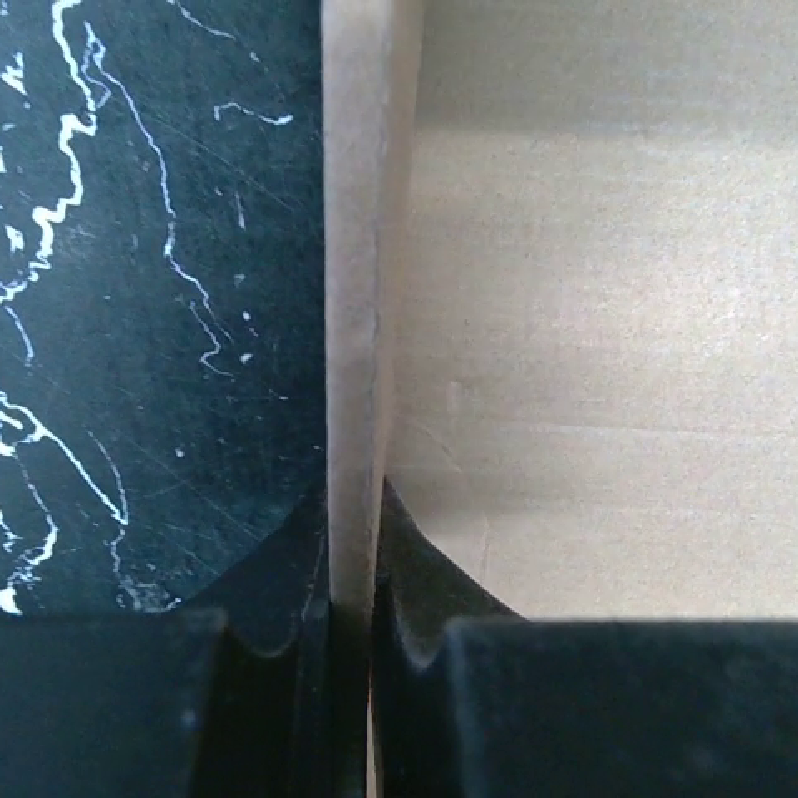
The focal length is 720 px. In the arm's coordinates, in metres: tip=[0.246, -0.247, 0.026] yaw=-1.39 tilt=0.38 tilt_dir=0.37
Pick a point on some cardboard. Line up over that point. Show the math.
Cardboard: at (742, 339)
Spot straight below the gripper: (355, 472)
Offset right in the image ≈ 0.072 m
Offset up in the image ≈ 0.036 m
Image right, in the arm's axes = (cos(yaw), sin(yaw)) = (cos(-1.39), sin(-1.39)) = (0.180, -0.984)
Image up, in the arm's axes = (-sin(yaw), cos(yaw)) = (0.984, 0.180)
Move = offset right × image right + offset up × image up = 0.072 × (0.180, -0.984) + 0.036 × (0.984, 0.180) = (0.048, -0.064) m
Goal = tip + move = (0.246, -0.247) + (0.048, -0.064) = (0.294, -0.311) m
Length of the move = √(0.048² + (-0.064)²) = 0.080 m
Lined up to begin with (within 0.02 m)? 0.080 ≥ 0.02, so no
